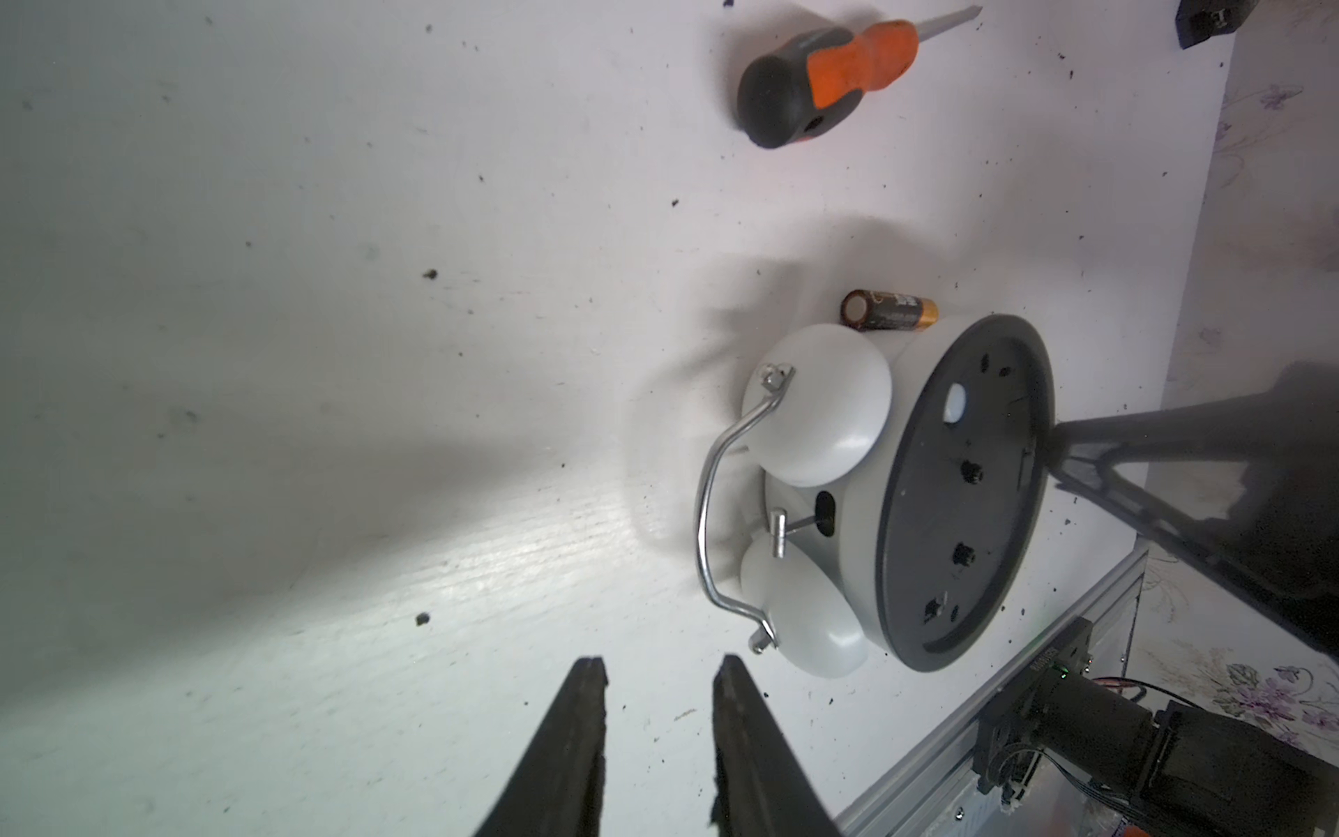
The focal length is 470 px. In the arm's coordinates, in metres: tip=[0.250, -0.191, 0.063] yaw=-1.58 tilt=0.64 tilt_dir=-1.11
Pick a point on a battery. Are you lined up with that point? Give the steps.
Battery: at (872, 309)
Spot straight below the gripper: (562, 564)
Error right in the image ≈ 0.123 m
Error up in the image ≈ 0.069 m
Image right, in the arm's axes = (cos(yaw), sin(yaw)) = (cos(-1.58), sin(-1.58)) = (-0.009, -1.000)
Image up, in the arm's axes = (-sin(yaw), cos(yaw)) = (1.000, -0.009)
Move = error right × image right + error up × image up = 0.123 × (-0.009, -1.000) + 0.069 × (1.000, -0.009) = (0.068, -0.124) m
New position = tip + move = (0.250, -0.191) + (0.068, -0.124) = (0.318, -0.315) m
Length of the move = √(0.068² + (-0.124)²) = 0.141 m
Lined up (within 0.02 m)? 0.141 ≥ 0.02, so no
